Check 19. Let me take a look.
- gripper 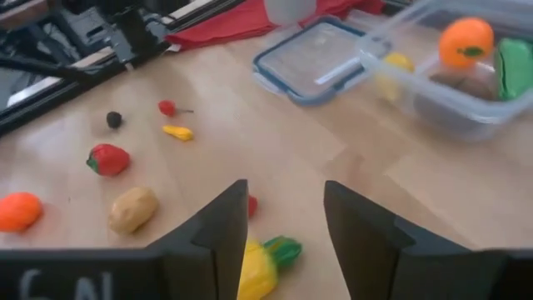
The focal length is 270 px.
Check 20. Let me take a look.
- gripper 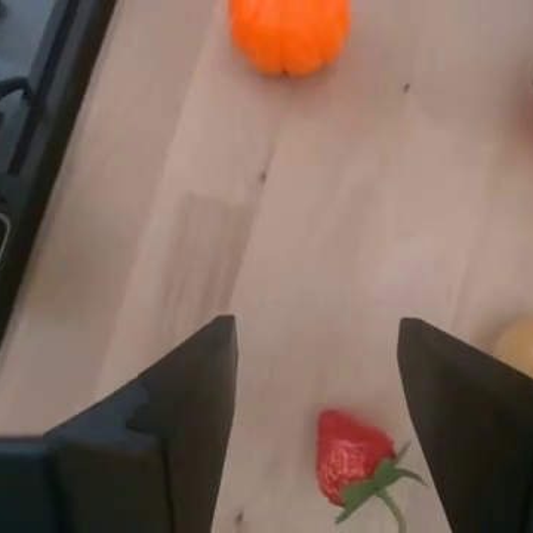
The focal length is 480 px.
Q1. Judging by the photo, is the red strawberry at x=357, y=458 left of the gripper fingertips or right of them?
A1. right

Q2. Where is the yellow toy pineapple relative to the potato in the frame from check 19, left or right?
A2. right

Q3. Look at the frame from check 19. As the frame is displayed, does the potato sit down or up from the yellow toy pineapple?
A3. up

